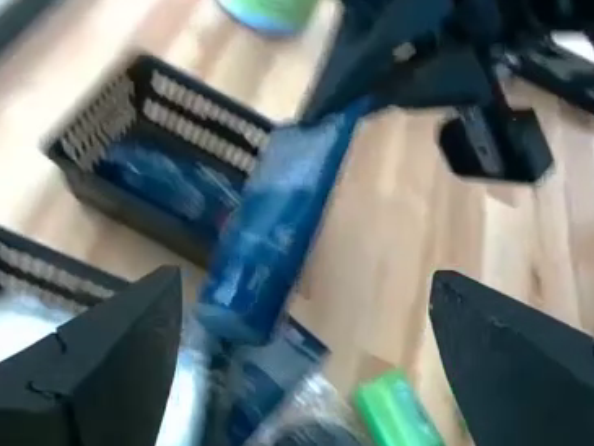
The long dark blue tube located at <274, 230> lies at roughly 17.8 cm from the camera.
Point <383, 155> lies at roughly 46.7 cm from the camera.
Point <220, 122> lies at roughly 37.2 cm from the camera.
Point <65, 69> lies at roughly 39.0 cm from the camera.
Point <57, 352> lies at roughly 6.8 cm from the camera.
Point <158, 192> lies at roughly 32.1 cm from the camera.
